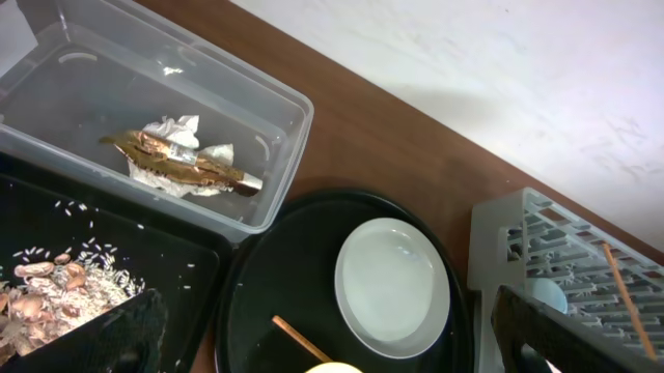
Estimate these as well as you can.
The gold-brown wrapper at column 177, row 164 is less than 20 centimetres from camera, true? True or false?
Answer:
false
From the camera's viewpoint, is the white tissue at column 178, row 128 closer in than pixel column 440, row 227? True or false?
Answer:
true
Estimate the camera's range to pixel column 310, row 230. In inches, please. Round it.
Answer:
Maybe 18 inches.
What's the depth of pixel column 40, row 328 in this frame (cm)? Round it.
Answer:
30 centimetres, roughly.
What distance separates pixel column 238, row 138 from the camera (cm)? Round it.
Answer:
Depth: 46 centimetres.
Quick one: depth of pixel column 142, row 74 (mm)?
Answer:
About 436 millimetres.
